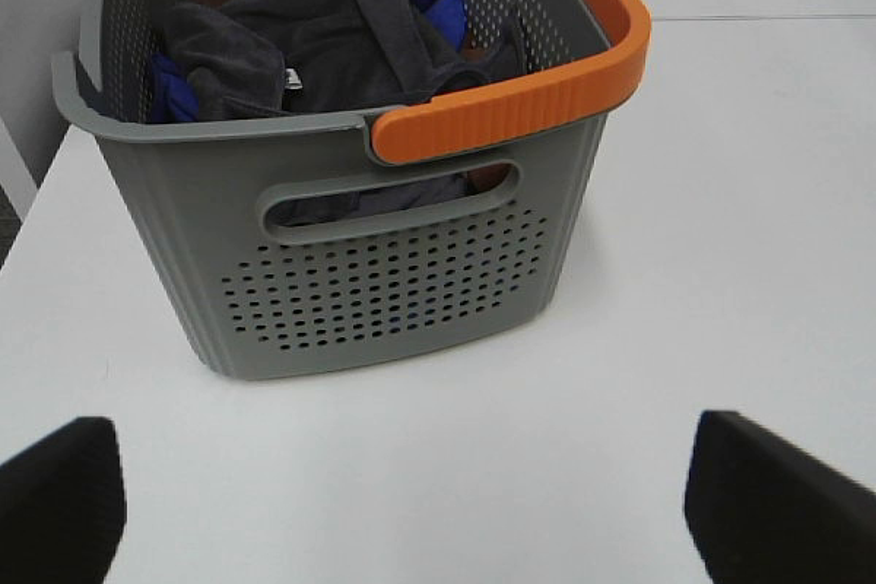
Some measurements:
- Figure out the distance from the fingertips to the grey perforated basket near x=381, y=286.
A) 9.9 in
B) 5.0 in
- A
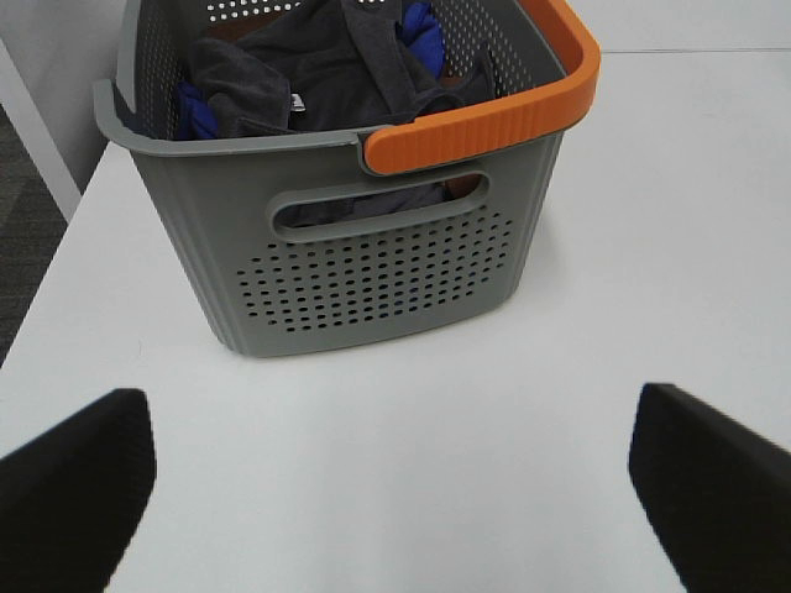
- Figure out the distance from the fingertips to the basket near x=372, y=266.
A) 76.7 in
B) 19.1 in
C) 38.3 in
D) 9.5 in
- D
